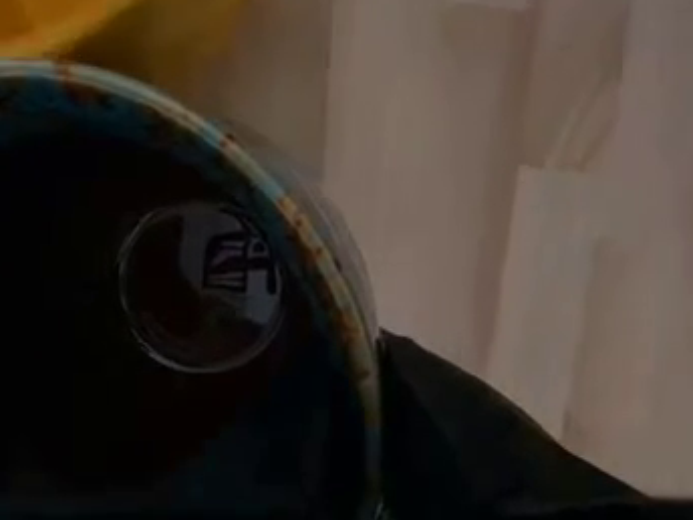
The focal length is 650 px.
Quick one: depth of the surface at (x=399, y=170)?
13.7 inches

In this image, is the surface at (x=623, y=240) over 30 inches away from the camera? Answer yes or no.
No

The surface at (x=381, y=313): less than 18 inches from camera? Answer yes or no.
Yes

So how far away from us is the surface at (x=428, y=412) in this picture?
3.1 inches

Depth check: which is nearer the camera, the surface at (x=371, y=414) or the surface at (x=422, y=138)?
The surface at (x=371, y=414)

